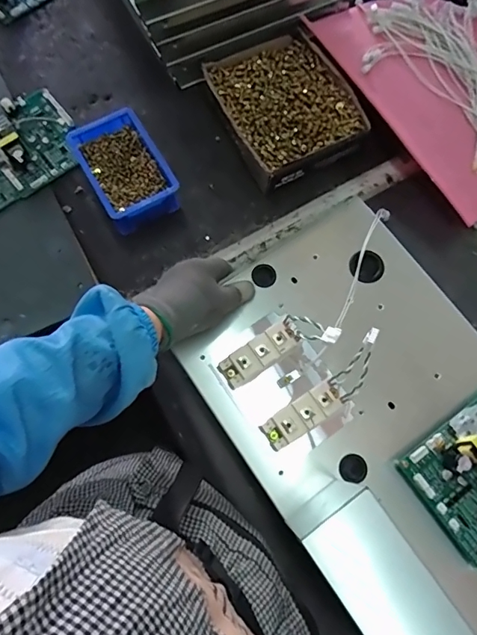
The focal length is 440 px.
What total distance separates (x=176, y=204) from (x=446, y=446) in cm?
44.7

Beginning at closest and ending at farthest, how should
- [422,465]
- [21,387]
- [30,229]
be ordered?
[21,387]
[422,465]
[30,229]

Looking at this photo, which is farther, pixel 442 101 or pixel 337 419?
pixel 442 101

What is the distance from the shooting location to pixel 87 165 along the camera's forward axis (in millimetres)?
587

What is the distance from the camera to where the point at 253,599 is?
35.5cm

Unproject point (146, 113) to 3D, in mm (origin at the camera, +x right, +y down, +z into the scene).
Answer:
(-141, -312, 668)

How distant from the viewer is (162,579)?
0.228 meters

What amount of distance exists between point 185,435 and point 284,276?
0.225 metres

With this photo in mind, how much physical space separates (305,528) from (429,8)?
30.45 inches

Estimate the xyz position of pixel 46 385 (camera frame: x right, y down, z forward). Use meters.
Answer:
(-0.150, 0.053, 0.342)

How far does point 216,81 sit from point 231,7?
9.9 centimetres

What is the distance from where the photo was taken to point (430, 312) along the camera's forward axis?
0.512 meters

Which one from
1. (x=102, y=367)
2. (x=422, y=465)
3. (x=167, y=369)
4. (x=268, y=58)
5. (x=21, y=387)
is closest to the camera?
(x=21, y=387)

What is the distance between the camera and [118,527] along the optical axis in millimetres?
243

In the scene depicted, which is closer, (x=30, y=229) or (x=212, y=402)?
(x=212, y=402)

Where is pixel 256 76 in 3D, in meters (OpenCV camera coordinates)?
(0.027, -0.353, 0.641)

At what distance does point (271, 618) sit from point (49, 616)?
239 millimetres

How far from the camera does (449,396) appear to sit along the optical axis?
1.633 ft

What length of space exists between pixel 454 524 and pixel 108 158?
602 mm

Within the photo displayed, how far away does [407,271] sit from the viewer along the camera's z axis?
0.524 m

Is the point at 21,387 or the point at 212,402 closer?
the point at 21,387

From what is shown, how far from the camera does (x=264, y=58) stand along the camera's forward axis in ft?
2.138

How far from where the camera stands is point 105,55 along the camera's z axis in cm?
69.8
